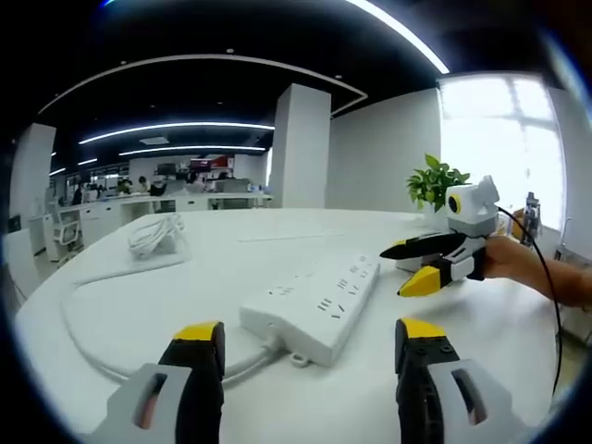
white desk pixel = <222, 268>
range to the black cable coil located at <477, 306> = black cable coil not visible
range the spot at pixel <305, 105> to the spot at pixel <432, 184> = 2602 millimeters
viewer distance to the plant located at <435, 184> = 745 millimeters
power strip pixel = <315, 305>
